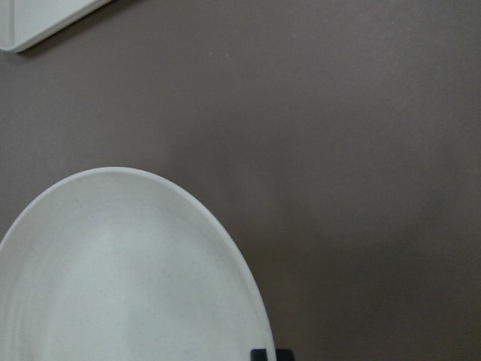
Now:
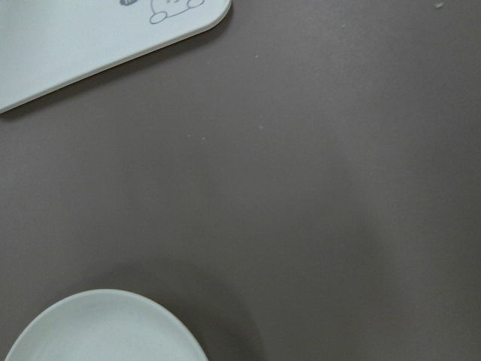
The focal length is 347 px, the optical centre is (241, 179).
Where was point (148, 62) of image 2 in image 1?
out of view
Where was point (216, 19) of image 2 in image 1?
out of view
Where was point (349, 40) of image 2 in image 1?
out of view
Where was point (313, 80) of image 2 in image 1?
out of view
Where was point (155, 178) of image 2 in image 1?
[173, 104]
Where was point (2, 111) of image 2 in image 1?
[24, 49]
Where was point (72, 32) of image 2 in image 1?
out of view
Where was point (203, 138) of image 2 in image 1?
[226, 56]
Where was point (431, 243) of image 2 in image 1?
out of view
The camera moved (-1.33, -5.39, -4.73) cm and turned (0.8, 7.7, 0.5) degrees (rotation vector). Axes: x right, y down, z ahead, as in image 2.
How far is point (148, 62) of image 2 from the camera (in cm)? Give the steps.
Same point in image 1: out of view, so can't triangulate
Estimated depth ≈ 34.2 cm
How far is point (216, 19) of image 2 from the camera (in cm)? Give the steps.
Same point in image 1: out of view, so can't triangulate
Estimated depth ≈ 32.7 cm
